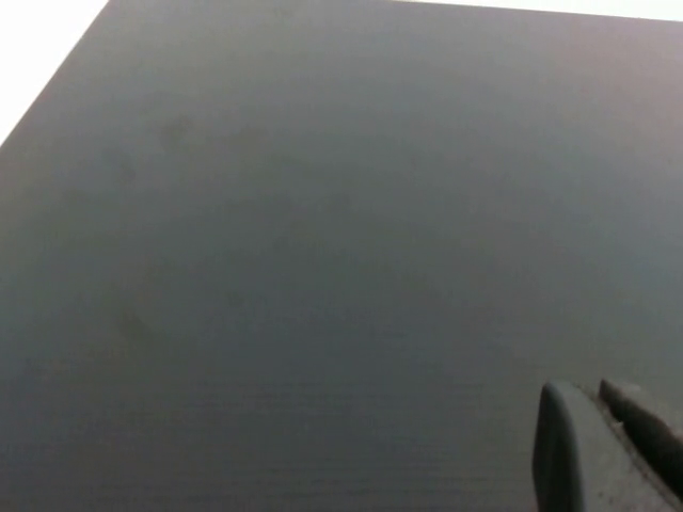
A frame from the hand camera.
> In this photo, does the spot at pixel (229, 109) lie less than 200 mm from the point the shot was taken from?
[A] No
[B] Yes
[A]
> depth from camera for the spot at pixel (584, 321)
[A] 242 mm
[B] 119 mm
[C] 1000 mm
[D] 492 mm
[A]
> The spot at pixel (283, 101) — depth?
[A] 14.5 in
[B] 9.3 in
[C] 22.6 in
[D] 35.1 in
[A]
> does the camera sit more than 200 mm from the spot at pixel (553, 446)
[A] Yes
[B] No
[B]
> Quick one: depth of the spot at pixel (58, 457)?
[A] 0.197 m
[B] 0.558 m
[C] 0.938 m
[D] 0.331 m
[A]
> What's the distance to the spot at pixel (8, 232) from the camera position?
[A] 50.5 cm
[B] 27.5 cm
[B]
